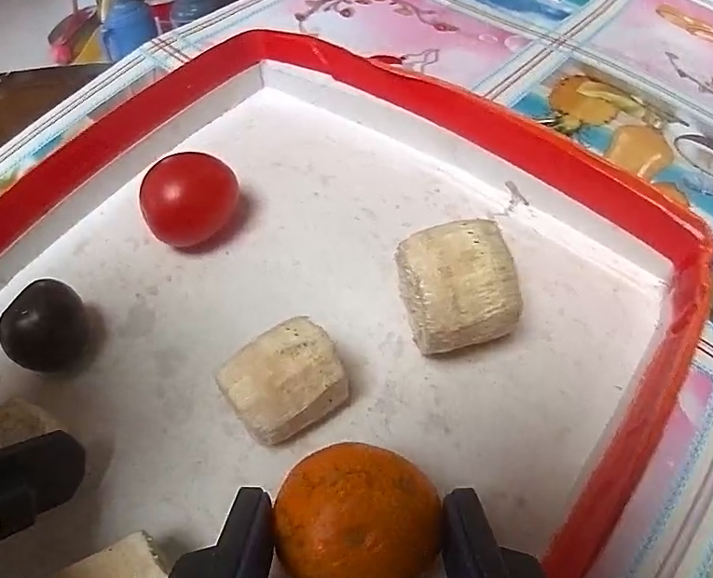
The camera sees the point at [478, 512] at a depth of ten centimetres.
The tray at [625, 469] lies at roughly eleven centimetres from the camera.
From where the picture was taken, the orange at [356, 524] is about ten centimetres away.
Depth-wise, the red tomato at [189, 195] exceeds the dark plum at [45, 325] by two centimetres.
